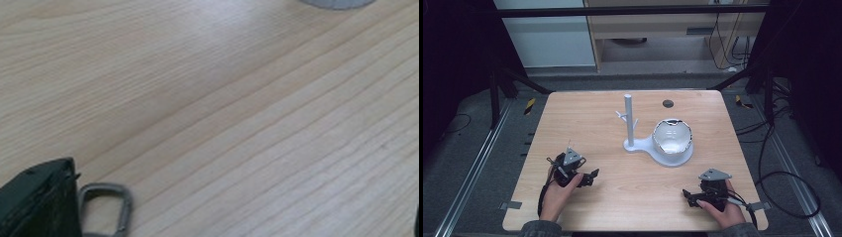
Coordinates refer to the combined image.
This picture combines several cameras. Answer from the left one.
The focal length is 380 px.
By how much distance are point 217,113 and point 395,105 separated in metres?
0.08

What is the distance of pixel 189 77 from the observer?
0.609 ft

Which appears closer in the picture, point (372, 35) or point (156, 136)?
point (156, 136)

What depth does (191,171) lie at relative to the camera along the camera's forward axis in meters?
0.15

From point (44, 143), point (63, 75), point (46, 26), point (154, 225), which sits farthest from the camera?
point (46, 26)

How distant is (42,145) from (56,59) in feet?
0.17

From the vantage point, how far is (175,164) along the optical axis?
0.513 ft

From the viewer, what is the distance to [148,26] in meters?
0.21

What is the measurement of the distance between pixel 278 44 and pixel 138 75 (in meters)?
0.07

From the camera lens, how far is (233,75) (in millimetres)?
186

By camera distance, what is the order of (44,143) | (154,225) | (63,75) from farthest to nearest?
(63,75)
(44,143)
(154,225)

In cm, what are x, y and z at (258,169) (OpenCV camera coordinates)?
(2.0, 2.1, 15.4)

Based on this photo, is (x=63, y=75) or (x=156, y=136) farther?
(x=63, y=75)

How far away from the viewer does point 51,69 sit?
0.624ft

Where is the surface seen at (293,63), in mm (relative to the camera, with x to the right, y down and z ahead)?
(42, -27, 190)

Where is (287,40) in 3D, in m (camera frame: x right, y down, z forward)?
(0.040, -0.040, 0.199)

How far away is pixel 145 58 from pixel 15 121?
0.224 ft

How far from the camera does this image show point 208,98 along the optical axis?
0.582ft

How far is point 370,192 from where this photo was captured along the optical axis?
148 mm

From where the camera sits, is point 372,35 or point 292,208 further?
point 372,35

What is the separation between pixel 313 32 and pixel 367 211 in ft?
0.33

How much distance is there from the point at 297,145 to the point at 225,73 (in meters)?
0.05

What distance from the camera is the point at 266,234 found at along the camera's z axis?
0.452 ft
